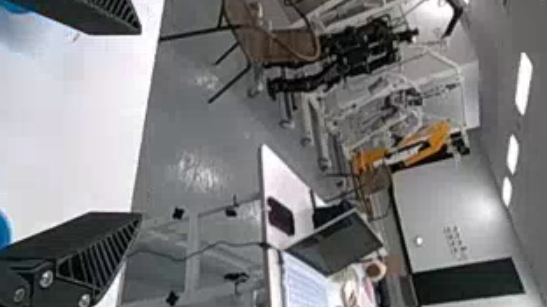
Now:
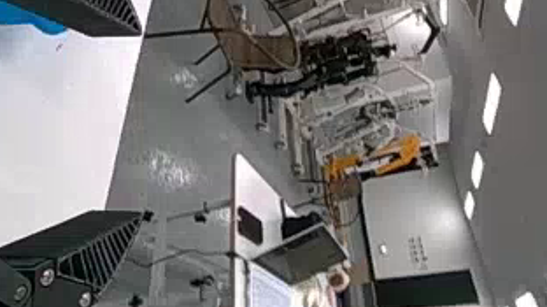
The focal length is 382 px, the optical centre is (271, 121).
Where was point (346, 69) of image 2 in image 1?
[367, 58]
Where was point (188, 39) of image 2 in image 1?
[206, 39]
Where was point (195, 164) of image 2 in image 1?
[222, 164]
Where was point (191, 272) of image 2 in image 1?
[225, 268]
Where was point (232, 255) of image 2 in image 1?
[265, 246]
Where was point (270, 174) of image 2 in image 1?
[298, 169]
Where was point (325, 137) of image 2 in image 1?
[351, 130]
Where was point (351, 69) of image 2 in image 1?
[373, 58]
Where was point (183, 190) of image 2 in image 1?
[212, 189]
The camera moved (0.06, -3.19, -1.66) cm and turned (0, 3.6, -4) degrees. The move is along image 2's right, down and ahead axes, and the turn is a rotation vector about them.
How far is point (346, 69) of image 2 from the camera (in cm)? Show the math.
In image 1: (367, 58)
Lens distortion: small
Corrected for the turn = (367, 58) rotated by (0, -3.6, 4) degrees = (346, 65)
Disparity in y = 65 - 69 = -4 px, too small to triangulate
Depth by eye ≈ 328.5 cm
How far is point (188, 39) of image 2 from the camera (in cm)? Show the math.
In image 1: (206, 39)
Lens distortion: small
Corrected for the turn = (206, 39) rotated by (0, -3.6, 4) degrees = (187, 33)
Disparity in y = 33 - 39 = -6 px, too small to triangulate
Depth by eye ≈ 273.0 cm
